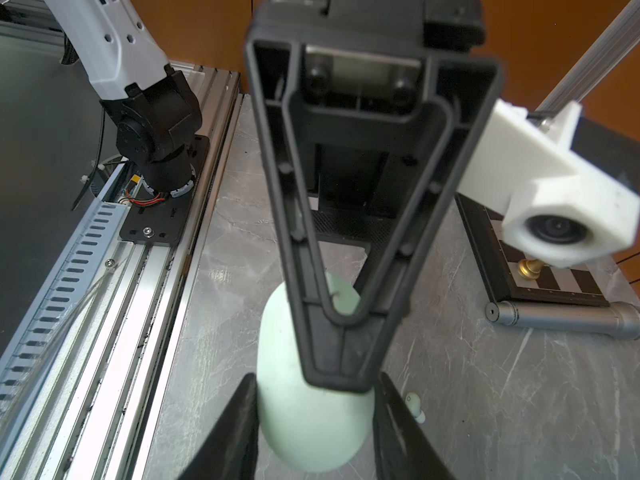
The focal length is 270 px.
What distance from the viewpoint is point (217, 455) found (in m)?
0.062

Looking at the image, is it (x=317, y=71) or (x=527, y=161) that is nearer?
(x=317, y=71)

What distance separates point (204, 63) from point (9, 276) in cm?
48.1

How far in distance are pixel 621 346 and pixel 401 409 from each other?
0.541 meters

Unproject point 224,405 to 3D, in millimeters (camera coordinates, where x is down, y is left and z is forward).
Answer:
(155, 97, 274)

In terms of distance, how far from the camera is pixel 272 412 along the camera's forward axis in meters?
0.084

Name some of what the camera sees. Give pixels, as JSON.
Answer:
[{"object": "pale mint bud", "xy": [415, 406]}]

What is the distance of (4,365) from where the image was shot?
0.835ft

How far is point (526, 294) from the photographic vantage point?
1.212 ft

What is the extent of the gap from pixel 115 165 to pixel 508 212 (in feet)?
1.572

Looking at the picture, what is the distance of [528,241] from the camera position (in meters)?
0.115

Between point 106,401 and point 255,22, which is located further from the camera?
point 106,401

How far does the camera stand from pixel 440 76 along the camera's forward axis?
0.062 m

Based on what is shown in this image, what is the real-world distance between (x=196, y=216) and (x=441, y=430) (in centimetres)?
38.9

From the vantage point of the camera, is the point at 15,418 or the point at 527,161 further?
the point at 15,418

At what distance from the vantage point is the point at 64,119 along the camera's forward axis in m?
0.416

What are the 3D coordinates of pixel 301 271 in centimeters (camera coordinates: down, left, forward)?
(0.7, 0.5, 6.2)

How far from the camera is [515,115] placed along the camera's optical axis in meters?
0.092
